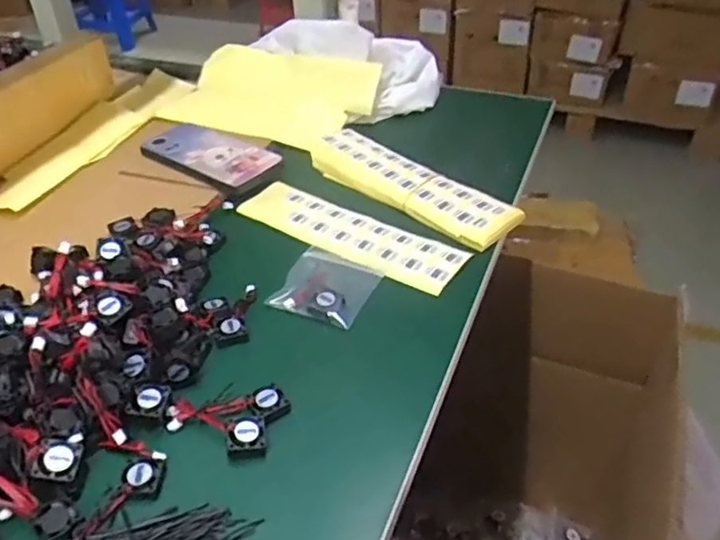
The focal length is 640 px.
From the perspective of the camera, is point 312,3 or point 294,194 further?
point 312,3

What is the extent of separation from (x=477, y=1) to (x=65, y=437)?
1.653 metres

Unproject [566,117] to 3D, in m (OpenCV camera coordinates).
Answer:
(0.571, -0.424, 1.773)

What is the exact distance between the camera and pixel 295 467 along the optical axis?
0.432 meters

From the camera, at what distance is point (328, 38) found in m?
0.775

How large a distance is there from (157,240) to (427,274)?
0.246 meters

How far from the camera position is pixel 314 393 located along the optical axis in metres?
0.475

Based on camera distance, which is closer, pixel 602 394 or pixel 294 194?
pixel 294 194

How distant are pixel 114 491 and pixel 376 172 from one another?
394 mm

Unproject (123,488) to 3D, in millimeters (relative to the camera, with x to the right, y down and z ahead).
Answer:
(-150, 138, 405)

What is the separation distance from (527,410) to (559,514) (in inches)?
9.05

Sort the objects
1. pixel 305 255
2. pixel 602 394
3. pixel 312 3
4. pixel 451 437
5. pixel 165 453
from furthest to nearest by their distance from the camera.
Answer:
pixel 451 437, pixel 602 394, pixel 312 3, pixel 305 255, pixel 165 453

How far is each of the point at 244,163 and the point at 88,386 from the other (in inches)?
12.32

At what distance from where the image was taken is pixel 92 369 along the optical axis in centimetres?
43.9

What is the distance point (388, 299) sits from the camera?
543 millimetres

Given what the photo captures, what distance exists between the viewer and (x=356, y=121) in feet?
2.517

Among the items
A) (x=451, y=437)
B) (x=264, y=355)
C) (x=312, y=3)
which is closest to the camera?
(x=264, y=355)

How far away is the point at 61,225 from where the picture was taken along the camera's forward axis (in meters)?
0.614

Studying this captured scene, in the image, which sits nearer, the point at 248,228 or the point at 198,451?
the point at 198,451

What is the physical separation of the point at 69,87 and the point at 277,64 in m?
0.247

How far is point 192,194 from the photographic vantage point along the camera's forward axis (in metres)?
0.648

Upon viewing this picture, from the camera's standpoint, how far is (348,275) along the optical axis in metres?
0.559

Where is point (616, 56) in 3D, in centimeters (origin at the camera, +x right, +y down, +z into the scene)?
(63.4, -52.8, 158.2)
